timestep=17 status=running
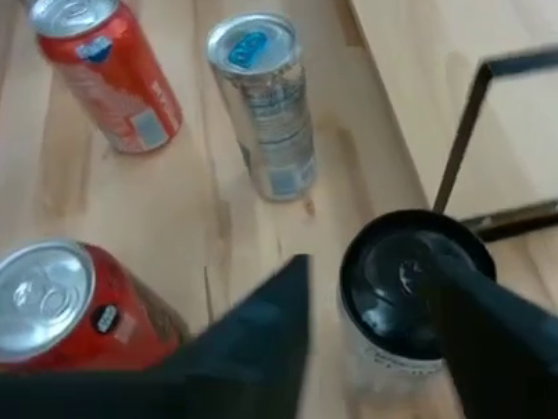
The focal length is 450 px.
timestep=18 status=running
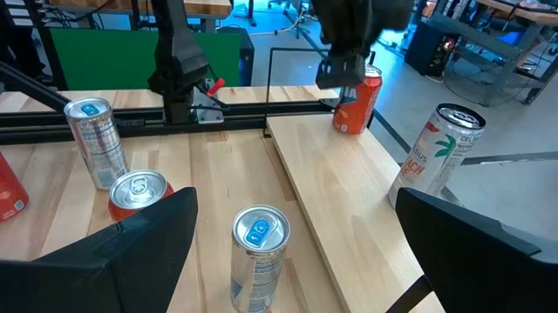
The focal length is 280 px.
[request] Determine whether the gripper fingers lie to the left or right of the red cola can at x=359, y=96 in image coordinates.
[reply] left
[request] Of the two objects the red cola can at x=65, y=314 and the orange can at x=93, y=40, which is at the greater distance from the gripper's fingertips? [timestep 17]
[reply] orange can
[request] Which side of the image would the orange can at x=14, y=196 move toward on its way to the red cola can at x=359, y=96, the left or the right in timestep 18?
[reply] right
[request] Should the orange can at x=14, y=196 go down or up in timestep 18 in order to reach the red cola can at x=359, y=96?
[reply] up
